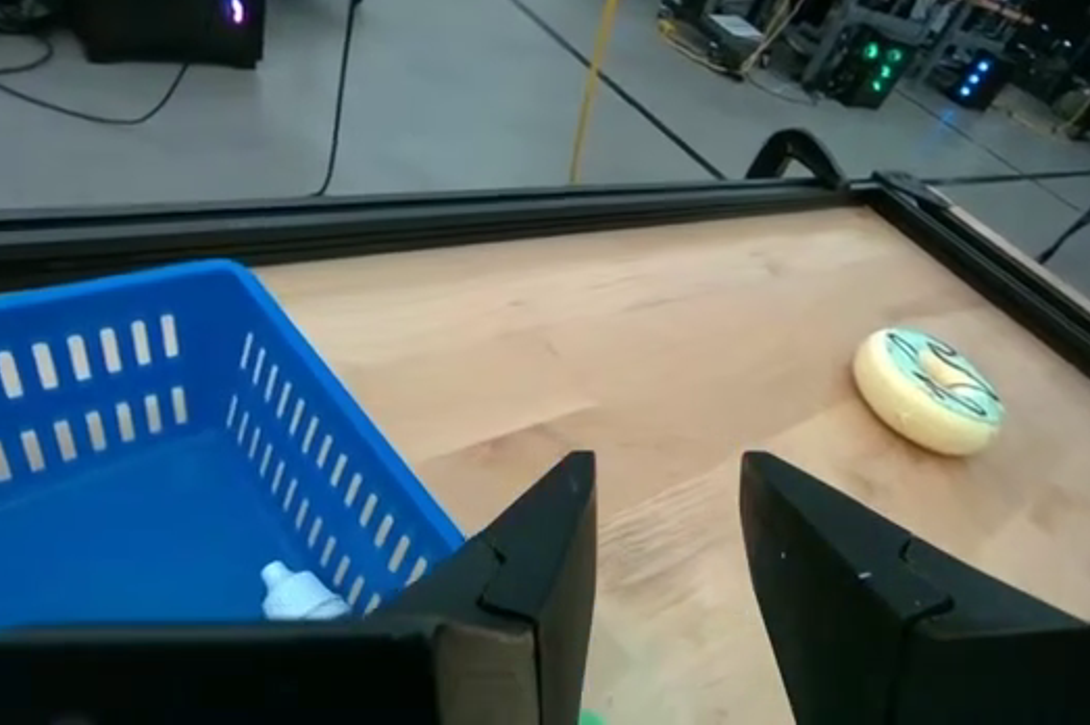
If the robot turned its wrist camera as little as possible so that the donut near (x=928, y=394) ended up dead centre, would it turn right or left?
right
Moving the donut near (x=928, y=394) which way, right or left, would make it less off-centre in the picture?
left
